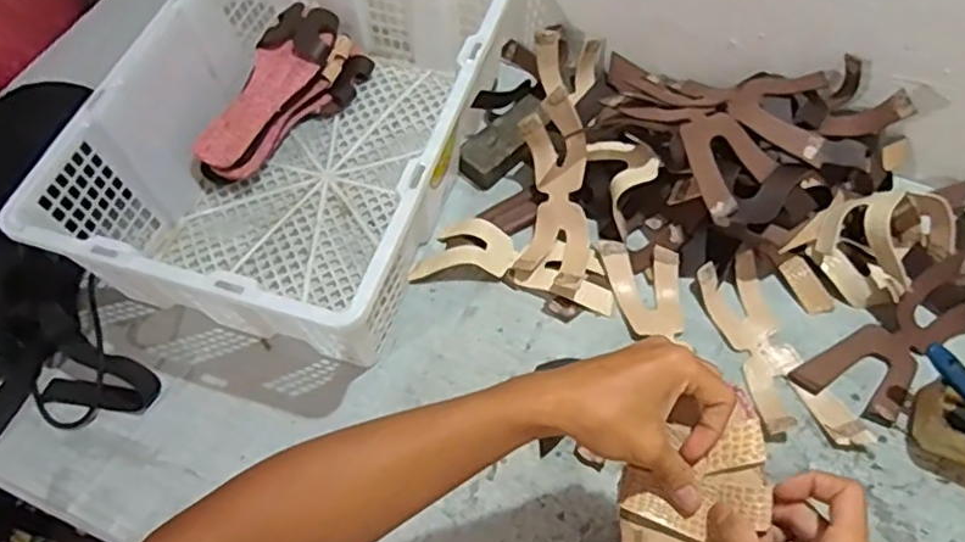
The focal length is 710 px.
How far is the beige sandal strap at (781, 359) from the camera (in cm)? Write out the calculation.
Edges: (711, 262), (833, 444)
Actual size: about 21.8 cm
Apparent size = sqrt((833 - 711)^2 + (444 - 262)^2) = 219 px
Depth = focal length * actual size / apparent size = 710 * 21.8 / 219 = 70.7 cm
